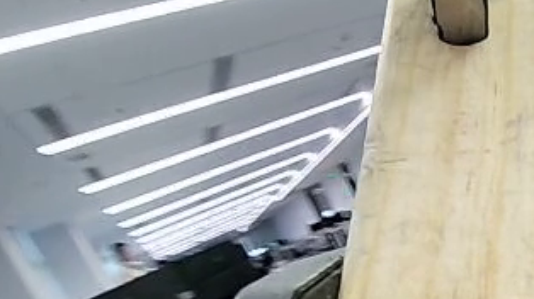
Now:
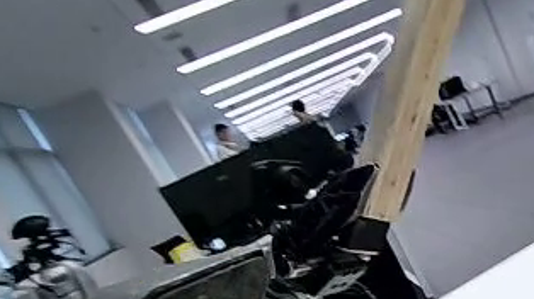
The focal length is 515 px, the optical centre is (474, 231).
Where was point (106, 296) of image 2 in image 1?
on the gripper
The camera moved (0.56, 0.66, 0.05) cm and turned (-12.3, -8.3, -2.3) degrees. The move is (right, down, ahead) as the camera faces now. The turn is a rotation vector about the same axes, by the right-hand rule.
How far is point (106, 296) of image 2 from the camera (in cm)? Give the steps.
In image 1: it moves with the camera, so can't triangulate
Depth by eye ≈ 6.9 cm
